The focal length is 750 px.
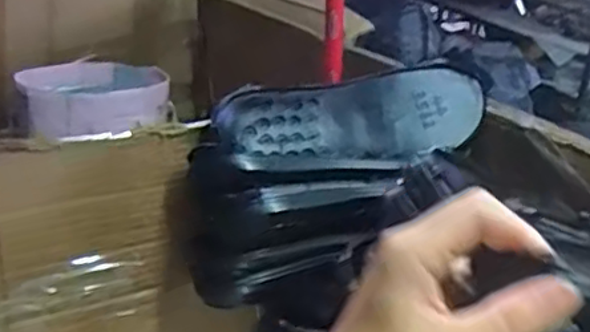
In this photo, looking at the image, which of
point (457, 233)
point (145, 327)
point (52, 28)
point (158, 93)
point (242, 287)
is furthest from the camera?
point (52, 28)

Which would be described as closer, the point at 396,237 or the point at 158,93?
the point at 396,237

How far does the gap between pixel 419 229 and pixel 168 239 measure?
1.436 feet

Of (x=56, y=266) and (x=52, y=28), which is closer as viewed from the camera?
(x=56, y=266)

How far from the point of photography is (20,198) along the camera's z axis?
662mm

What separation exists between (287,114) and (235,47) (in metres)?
0.70

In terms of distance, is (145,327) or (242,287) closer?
(242,287)

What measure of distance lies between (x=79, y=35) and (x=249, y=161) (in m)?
0.72

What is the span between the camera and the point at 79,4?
1211 millimetres

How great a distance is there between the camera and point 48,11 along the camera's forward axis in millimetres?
1205

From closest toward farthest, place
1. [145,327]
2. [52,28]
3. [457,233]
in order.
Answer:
1. [457,233]
2. [145,327]
3. [52,28]

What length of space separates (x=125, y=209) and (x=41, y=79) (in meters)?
0.58

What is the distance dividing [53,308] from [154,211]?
0.412 feet

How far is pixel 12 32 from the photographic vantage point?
48.49 inches

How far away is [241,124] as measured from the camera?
71.2 centimetres

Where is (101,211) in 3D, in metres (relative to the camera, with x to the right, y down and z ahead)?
(-0.180, 0.043, 0.700)

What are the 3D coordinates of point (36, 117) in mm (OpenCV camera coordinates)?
(-366, -69, 1066)

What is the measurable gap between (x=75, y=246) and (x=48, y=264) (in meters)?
0.03

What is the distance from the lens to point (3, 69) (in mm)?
1148

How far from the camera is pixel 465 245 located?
32.7 cm

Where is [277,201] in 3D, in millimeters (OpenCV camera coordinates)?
(-15, 30, 644)

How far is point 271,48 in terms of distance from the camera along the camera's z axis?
1.39 metres

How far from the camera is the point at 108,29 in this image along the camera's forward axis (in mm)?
1281
